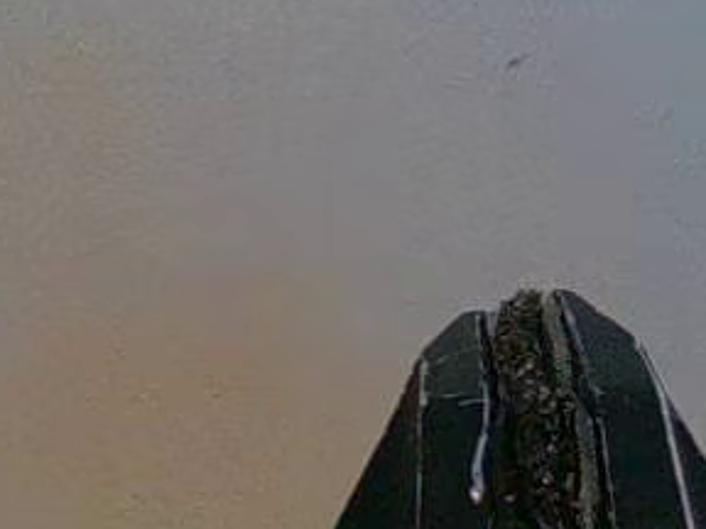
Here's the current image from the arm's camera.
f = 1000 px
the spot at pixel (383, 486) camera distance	3 inches
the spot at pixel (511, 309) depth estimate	4 inches
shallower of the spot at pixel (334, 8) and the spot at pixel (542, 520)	the spot at pixel (542, 520)
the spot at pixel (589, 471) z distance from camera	3 inches
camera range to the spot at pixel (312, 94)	8 inches
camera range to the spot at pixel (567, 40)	8 inches
